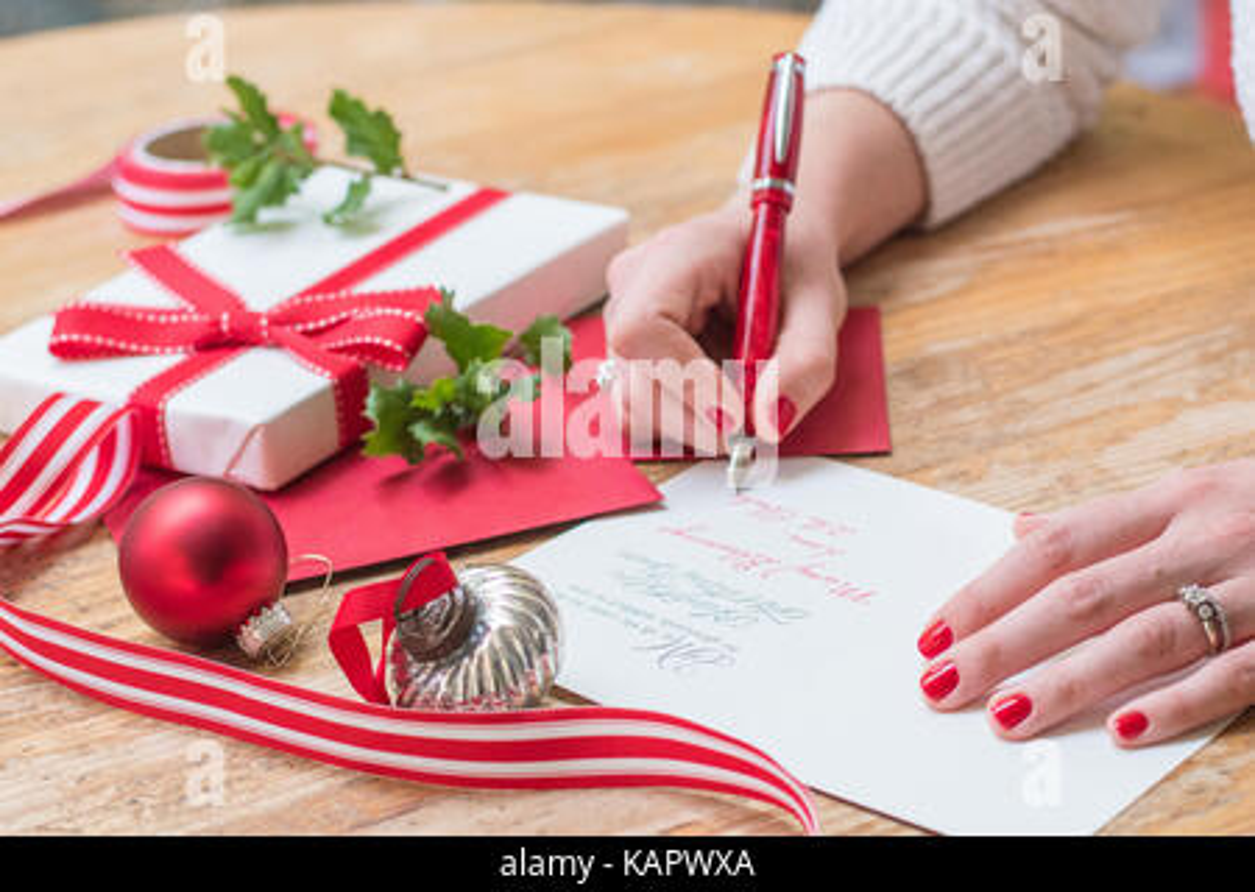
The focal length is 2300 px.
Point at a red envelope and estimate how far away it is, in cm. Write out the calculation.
Location: (430, 503)
Edges: (112, 525), (653, 491)
Size in the image = √((653 - 112)² + (525 - 491)²) = 542 px
Real size ≈ 16.5 cm
Depth = focal length · real size / size in the image = 2300 · 16.5 / 542 = 70.0 cm
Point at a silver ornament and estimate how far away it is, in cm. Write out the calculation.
Location: (475, 642)
Edges: (389, 673), (556, 617)
Size in the image = √((556 - 389)² + (673 - 617)²) = 176 px
Real size ≈ 4.5 cm
Depth = focal length · real size / size in the image = 2300 · 4.5 / 176 = 58.8 cm
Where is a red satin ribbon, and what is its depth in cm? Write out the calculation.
Location: (291, 324)
Edges: (62, 358), (436, 296)
Size in the image = √((436 - 62)² + (358 - 296)²) = 379 px
Real size ≈ 12.4 cm
Depth = focal length · real size / size in the image = 2300 · 12.4 / 379 = 75.3 cm
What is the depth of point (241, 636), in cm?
62.6
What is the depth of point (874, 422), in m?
0.733
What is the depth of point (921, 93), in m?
0.898
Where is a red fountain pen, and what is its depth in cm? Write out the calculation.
Location: (768, 243)
Edges: (734, 489), (790, 54)
Size in the image = √((790 - 734)² + (489 - 54)²) = 439 px
Real size ≈ 14.6 cm
Depth = focal length · real size / size in the image = 2300 · 14.6 / 439 = 76.5 cm
